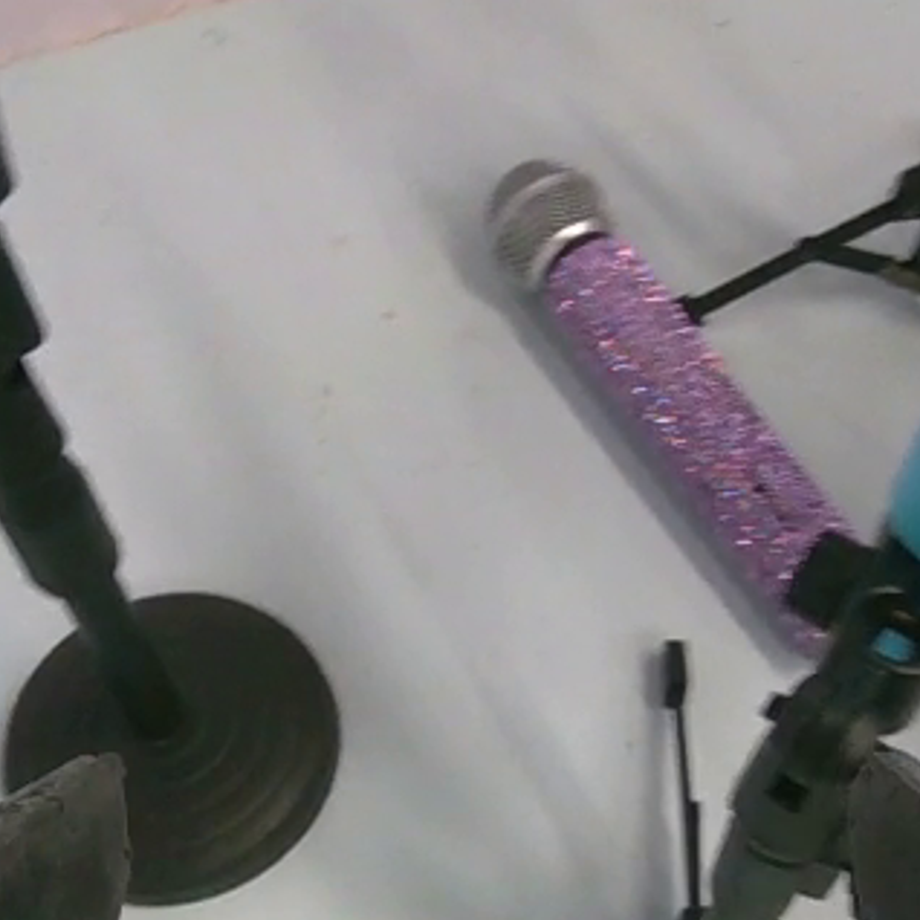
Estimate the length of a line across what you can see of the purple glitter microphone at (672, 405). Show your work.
Actual size ≈ 4.1 cm
Edge pixels: (631, 436), (724, 368)
Size in the image = √((724 - 631)² + (436 - 368)²) = 115 px
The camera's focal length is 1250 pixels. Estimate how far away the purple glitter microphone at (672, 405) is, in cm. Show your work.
Distance from the camera = focal length · actual size / size in the image = 1250 · 4.1 / 115 = 44.6 cm
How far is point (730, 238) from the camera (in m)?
0.540
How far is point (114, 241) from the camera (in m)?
0.548
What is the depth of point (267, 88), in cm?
60.3
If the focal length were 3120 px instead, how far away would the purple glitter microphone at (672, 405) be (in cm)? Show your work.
Distance from the camera = focal length · actual size / size in the image = 3120 · 4.1 / 115 = 111.2 cm
